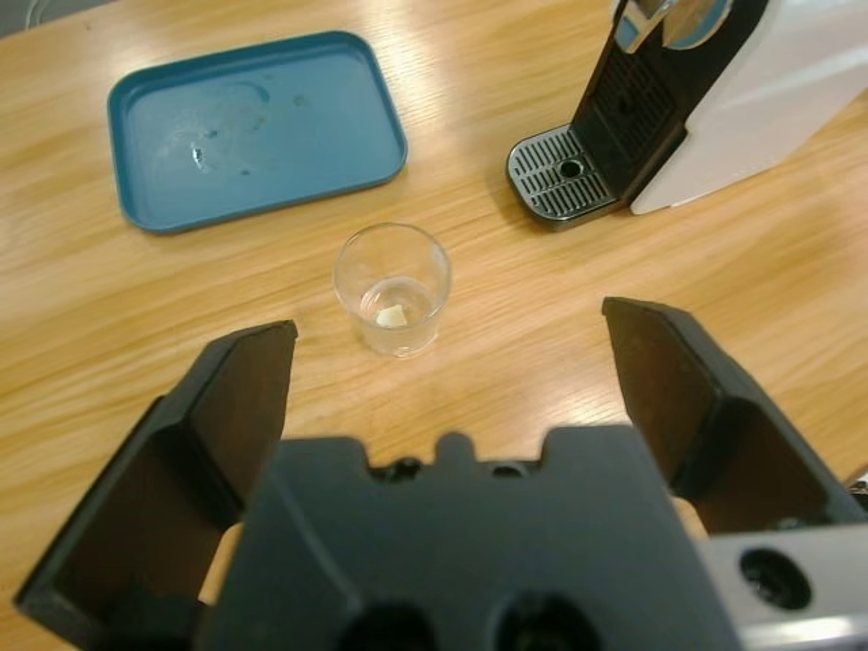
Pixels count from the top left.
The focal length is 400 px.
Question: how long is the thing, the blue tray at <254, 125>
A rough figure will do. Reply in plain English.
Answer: At its longest, the blue tray at <254, 125> measures roughly 24 cm.

